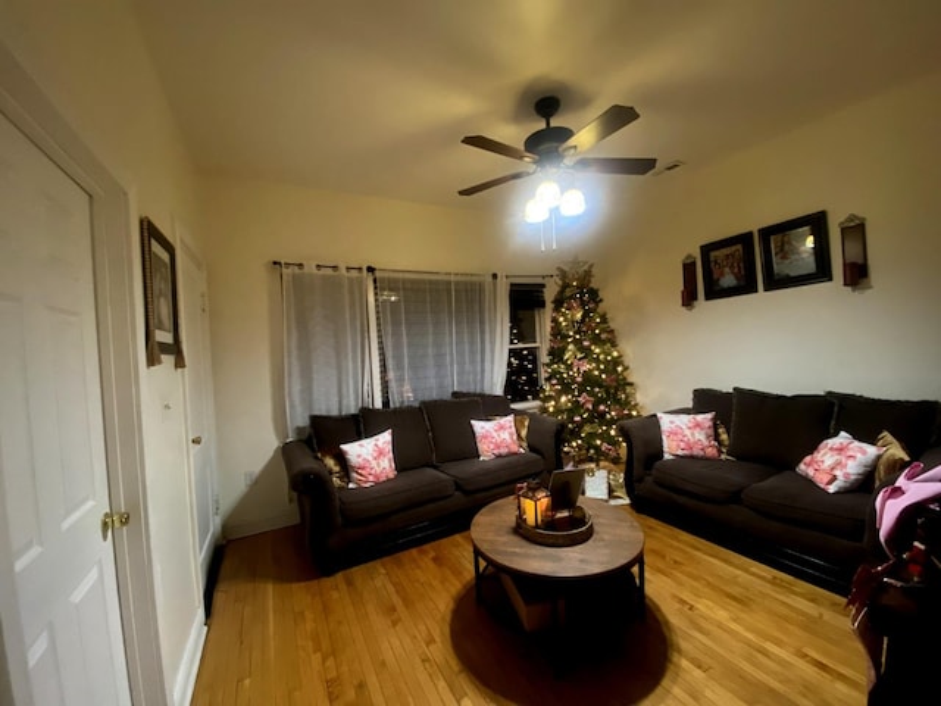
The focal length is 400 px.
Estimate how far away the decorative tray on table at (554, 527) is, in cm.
192.4
